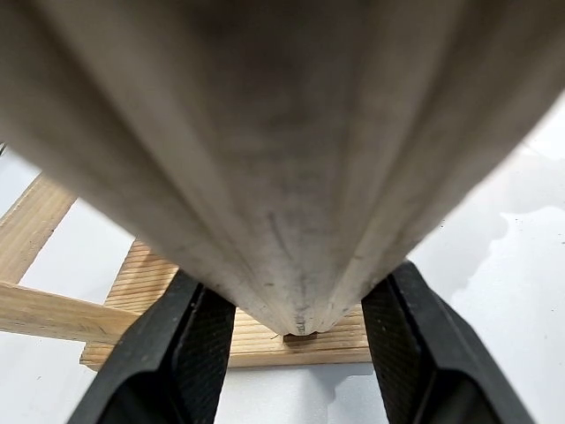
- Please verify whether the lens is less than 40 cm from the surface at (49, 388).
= yes
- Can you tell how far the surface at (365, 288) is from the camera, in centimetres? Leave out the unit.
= 7.5
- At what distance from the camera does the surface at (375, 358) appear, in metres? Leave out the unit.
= 0.076
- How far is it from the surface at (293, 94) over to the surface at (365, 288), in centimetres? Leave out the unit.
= 5.8
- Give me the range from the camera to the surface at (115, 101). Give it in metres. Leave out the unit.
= 0.034
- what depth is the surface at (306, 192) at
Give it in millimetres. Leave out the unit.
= 43
